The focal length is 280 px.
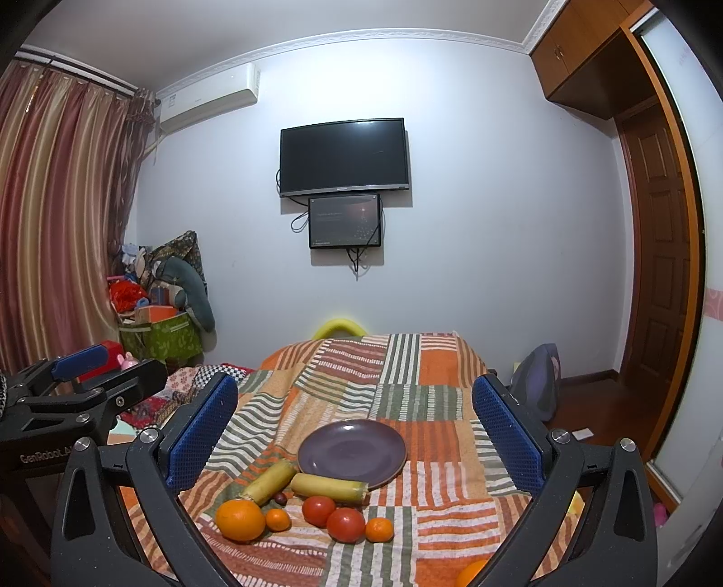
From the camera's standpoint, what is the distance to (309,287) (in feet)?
5.184

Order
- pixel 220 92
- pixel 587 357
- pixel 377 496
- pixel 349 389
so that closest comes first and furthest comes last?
pixel 377 496
pixel 349 389
pixel 220 92
pixel 587 357

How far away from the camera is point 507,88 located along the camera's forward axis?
50.07 inches

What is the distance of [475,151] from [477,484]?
1604 millimetres

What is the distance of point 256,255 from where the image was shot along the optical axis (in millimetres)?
1582

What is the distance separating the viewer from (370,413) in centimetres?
59.6

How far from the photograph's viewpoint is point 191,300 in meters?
1.512

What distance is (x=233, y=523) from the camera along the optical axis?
22.0cm

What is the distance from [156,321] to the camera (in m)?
1.259

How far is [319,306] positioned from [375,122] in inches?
43.31

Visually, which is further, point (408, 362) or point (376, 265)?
point (376, 265)

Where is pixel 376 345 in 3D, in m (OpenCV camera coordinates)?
(0.047, 0.163, 0.861)

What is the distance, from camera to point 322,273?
5.126ft

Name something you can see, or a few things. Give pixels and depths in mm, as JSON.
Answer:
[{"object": "empty purple plate", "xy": [352, 452], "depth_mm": 445}, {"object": "bag", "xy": [538, 379], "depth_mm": 1245}, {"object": "large orange", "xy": [240, 519], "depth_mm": 227}]

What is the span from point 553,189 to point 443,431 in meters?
1.631

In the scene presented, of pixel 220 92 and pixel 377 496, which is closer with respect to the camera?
pixel 377 496

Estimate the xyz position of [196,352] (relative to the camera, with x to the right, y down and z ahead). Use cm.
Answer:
(-108.8, 38.7, 158.4)

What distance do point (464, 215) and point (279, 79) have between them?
1.496m
